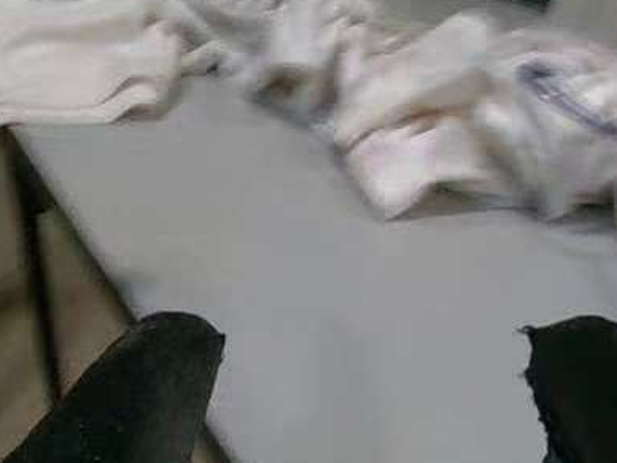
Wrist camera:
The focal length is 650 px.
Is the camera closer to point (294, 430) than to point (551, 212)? Yes
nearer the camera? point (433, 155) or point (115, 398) Point (115, 398)
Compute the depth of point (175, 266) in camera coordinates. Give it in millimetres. 261 mm
